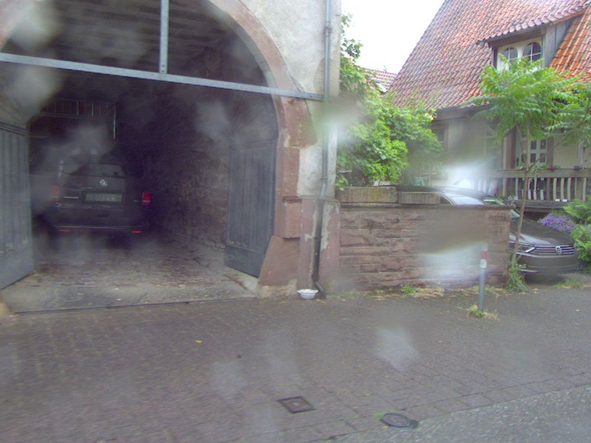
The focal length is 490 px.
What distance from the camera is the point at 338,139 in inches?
291

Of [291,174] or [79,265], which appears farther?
[79,265]

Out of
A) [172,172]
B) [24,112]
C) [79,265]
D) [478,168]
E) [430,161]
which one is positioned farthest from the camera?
[478,168]

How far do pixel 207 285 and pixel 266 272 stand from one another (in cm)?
94

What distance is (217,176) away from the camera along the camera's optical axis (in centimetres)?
880

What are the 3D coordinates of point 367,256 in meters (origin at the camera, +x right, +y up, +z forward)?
(1.02, -0.48, 7.33)

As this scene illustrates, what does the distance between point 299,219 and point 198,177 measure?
3381 millimetres

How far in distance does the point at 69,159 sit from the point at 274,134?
361 cm

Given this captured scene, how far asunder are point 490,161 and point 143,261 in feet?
40.0

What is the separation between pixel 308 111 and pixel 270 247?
6.07ft

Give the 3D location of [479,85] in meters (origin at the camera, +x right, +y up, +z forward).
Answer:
(2.98, 2.14, 8.45)

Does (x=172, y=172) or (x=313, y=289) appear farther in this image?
(x=172, y=172)

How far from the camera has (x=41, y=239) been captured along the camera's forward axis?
8075 millimetres

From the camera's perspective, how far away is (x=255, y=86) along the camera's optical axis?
717 centimetres

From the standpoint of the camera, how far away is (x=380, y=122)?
11560mm

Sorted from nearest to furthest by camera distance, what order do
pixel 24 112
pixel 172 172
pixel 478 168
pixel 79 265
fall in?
pixel 24 112 → pixel 79 265 → pixel 172 172 → pixel 478 168

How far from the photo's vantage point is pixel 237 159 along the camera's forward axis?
24.8ft

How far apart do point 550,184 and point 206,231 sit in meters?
10.5

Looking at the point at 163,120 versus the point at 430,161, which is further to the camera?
the point at 430,161

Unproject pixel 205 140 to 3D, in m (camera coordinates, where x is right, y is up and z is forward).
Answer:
(-1.68, 1.46, 9.07)

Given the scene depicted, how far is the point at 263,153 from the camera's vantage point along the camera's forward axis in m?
6.91

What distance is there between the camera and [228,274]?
7.38 meters

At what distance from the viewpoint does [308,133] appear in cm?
683
